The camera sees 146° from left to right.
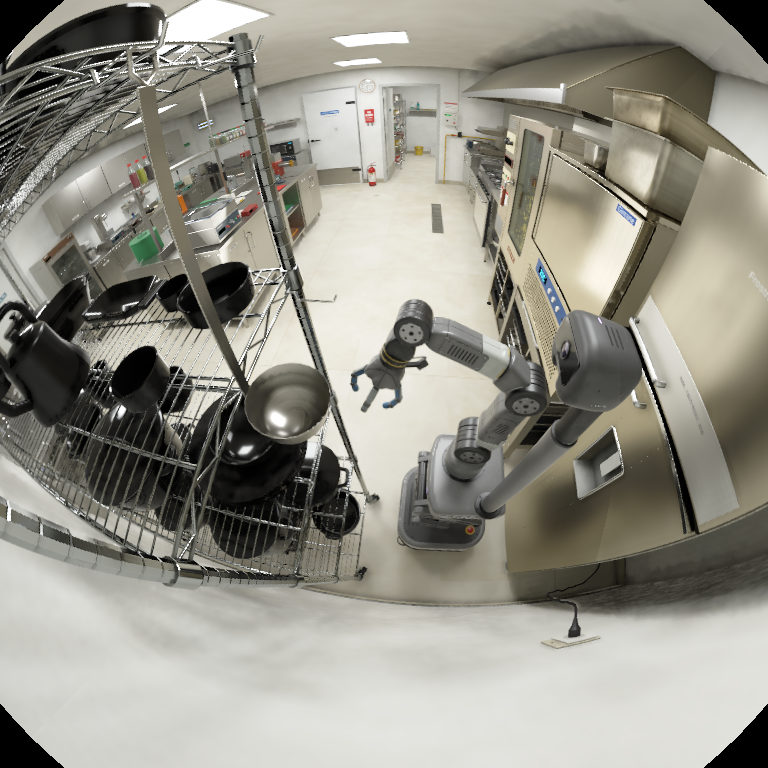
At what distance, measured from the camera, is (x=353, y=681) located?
0.274 meters

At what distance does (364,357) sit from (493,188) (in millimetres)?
2266

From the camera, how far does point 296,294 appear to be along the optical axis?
45.8 centimetres

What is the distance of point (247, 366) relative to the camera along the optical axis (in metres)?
2.404

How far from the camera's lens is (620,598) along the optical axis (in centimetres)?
77.1

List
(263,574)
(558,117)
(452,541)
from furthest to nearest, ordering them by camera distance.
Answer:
(558,117) → (452,541) → (263,574)

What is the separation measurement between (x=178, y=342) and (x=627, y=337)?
3473 millimetres

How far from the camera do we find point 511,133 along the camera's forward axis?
1.349m

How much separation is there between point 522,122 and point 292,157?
15.675 ft

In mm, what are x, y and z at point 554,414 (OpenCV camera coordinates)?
(919, 164, 1441)

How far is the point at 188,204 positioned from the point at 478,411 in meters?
6.030

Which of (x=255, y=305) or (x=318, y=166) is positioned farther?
(x=318, y=166)

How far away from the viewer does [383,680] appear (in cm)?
28.8

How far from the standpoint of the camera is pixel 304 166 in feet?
11.263

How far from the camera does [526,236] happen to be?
1391 millimetres

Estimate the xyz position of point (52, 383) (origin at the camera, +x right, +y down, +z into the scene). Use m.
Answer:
(-0.535, -0.001, 0.271)

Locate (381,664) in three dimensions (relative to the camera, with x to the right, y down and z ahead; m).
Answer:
(-0.004, 0.485, 0.361)

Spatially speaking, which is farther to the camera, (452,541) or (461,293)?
(461,293)

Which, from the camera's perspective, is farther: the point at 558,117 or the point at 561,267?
the point at 558,117

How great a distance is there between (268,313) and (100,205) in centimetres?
561.1

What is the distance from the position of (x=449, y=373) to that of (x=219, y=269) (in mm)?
1990

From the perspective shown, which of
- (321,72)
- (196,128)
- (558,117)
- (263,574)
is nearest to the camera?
(263,574)

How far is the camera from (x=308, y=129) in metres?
4.211
